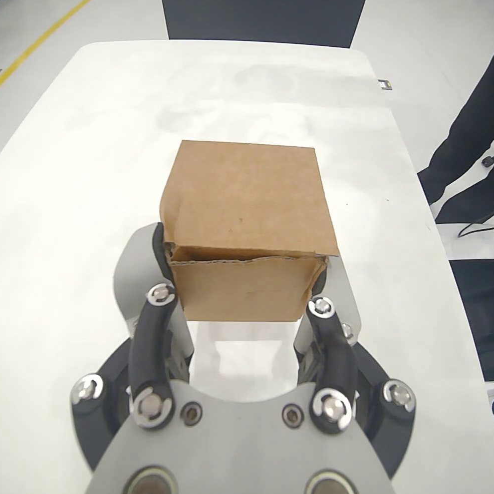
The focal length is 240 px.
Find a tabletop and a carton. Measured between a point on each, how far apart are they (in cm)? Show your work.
Tabletop: at (54, 180), depth ≈ 30.5 cm
Carton: at (250, 205), depth ≈ 11.3 cm
Gap in the image plane ≈ 26.2 cm
Depth gap = 30.5 - 11.3 = 19.2 cm
Total distance = sqrt(gap in the image plane^2 + depth gap^2) = sqrt(26.2^2 + 19.2^2) = 32.5 cm
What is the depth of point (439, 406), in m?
0.191
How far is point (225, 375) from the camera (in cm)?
20.7
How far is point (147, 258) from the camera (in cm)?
9.6
